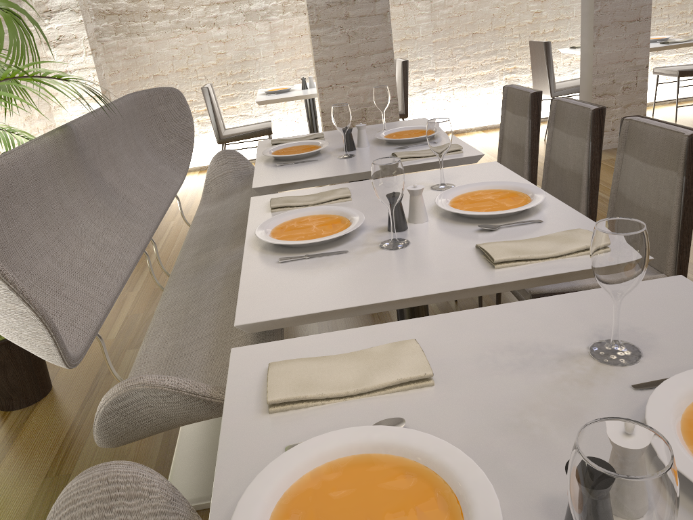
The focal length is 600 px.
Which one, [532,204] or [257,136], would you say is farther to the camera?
[257,136]

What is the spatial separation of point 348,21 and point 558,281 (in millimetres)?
3702

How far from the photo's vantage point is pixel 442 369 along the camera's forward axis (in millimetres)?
1026

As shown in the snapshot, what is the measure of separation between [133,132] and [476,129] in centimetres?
431

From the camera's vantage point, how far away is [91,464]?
2.08m

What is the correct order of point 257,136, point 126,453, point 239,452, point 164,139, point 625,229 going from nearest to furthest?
point 239,452
point 625,229
point 126,453
point 164,139
point 257,136

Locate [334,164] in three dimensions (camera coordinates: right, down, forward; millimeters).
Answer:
(-50, -300, 2548)

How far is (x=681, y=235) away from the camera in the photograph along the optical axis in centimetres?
183

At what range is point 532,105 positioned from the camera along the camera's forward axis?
2820mm

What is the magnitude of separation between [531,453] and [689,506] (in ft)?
0.62

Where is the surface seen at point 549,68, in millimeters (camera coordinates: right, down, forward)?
(1869, -1537, 5529)

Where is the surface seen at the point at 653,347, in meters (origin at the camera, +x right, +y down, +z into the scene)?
(0.52, 0.19, 1.01)

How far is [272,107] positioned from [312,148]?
3546 millimetres

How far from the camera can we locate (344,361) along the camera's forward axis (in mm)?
1073

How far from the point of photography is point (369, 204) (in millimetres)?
1960

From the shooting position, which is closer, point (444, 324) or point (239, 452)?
point (239, 452)

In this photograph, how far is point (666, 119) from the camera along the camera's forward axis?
5.96 metres

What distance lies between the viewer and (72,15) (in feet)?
14.3

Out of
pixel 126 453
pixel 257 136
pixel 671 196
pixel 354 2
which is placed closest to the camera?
pixel 671 196

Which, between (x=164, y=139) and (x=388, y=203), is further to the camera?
(x=164, y=139)

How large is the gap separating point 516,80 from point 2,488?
230 inches

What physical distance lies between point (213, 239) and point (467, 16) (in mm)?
4440

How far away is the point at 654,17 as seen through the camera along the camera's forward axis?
6334 mm
